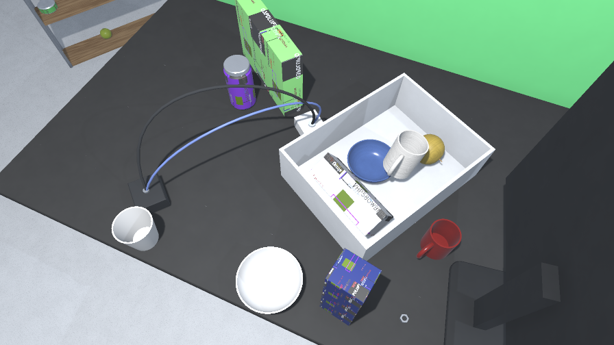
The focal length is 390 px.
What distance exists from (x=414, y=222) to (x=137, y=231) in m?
0.650

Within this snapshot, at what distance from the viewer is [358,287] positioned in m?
0.638

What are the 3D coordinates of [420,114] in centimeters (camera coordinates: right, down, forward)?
(30.3, -15.5, 104.6)

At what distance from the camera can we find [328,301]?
0.755 metres

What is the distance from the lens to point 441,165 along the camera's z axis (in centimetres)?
101.6

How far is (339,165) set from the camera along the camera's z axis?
35.42 inches

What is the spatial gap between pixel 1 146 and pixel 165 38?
1306 mm

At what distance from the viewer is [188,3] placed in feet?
4.381

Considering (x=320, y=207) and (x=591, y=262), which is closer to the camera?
(x=591, y=262)

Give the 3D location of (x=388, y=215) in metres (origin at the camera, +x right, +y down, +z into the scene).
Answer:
(0.180, 0.094, 0.860)

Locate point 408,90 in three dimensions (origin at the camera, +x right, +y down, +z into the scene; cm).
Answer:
(26.7, -21.8, 103.4)

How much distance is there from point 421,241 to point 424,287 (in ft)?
0.347

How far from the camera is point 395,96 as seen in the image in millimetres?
1076

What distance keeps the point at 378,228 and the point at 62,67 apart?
7.091 feet

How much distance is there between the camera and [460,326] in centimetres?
81.2

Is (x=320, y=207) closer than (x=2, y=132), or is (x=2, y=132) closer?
(x=320, y=207)

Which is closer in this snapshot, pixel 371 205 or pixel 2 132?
pixel 371 205

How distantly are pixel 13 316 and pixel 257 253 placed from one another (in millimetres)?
1309

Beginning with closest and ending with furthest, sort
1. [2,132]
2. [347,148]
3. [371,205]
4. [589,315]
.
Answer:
[589,315] → [371,205] → [347,148] → [2,132]

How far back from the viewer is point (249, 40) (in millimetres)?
1093

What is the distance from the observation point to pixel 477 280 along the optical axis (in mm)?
860

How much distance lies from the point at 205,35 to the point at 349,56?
1.537 ft

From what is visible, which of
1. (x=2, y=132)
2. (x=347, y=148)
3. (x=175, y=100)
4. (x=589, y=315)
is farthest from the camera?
(x=2, y=132)
